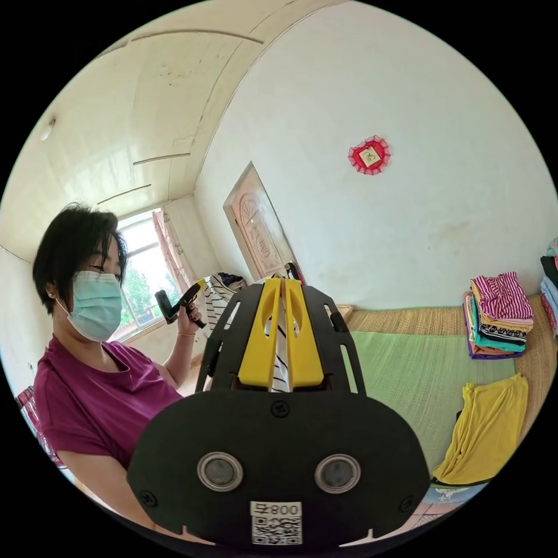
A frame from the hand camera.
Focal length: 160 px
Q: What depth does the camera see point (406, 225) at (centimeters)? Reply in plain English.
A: The camera is separated from point (406, 225) by 87.9 cm.
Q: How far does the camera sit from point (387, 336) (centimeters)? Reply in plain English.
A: The camera sees point (387, 336) at a depth of 96.0 cm.
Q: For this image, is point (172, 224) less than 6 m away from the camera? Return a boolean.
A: true
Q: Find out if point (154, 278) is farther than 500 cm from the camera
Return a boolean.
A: false
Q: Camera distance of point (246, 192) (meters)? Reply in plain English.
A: The distance between the lens and point (246, 192) is 2.042 m.
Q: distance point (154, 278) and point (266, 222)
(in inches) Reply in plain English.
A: Measured in 3D, the distance from point (154, 278) to point (266, 222) is 115.2 in.
